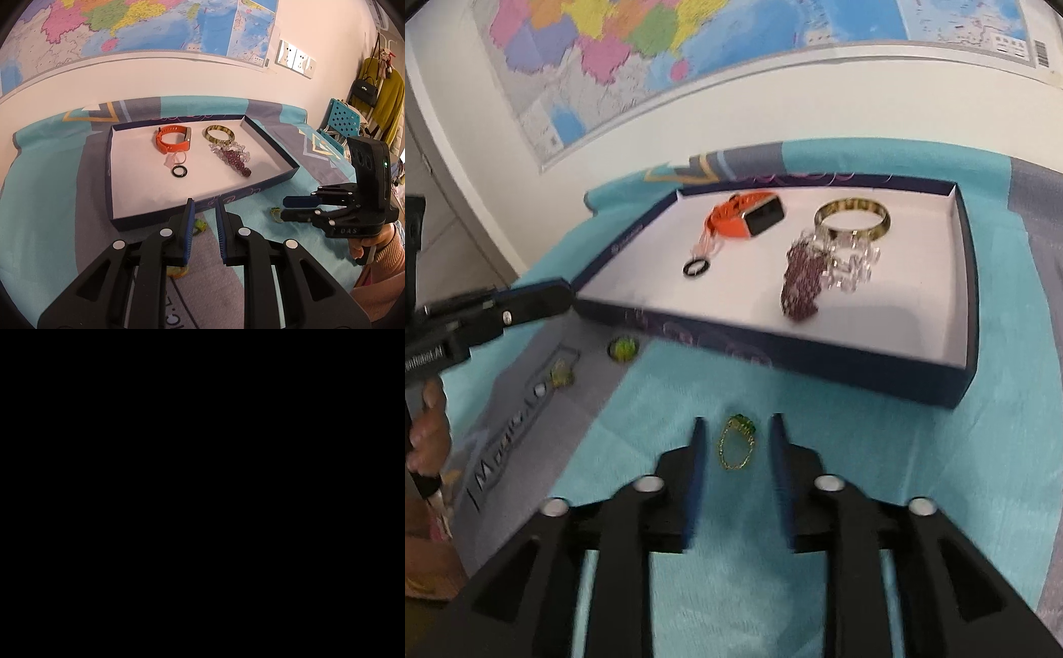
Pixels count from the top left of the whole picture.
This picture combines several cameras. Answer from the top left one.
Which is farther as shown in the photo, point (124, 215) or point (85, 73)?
point (85, 73)

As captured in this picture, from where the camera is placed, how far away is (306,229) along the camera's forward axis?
182 mm

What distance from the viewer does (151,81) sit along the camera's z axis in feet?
0.98

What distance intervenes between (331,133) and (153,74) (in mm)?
979

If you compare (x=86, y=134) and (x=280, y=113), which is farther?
(x=280, y=113)

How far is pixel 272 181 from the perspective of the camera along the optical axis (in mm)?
218

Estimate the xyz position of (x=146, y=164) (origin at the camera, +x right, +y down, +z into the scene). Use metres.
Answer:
(-0.087, 0.003, 0.223)

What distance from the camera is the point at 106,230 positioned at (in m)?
0.14

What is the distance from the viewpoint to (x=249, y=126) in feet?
1.13

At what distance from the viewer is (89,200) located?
160mm

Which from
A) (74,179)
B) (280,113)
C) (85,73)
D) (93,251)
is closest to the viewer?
(93,251)

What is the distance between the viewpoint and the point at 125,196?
17.8cm

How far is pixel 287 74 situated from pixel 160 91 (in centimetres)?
42.7

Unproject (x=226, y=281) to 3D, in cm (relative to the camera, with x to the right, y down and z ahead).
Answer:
(2.3, 12.3, 12.6)

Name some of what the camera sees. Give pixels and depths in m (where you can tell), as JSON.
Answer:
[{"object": "orange watch", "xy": [172, 142]}, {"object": "green ring", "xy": [200, 224]}, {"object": "gold bangle", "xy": [219, 133]}, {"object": "green stone", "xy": [276, 214], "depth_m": 0.198}, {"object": "blue chair", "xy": [344, 121]}, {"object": "black ring", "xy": [180, 171]}]

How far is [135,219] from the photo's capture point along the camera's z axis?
0.14m

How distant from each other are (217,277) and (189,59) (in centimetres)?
39.5

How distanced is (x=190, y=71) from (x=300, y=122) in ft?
1.67
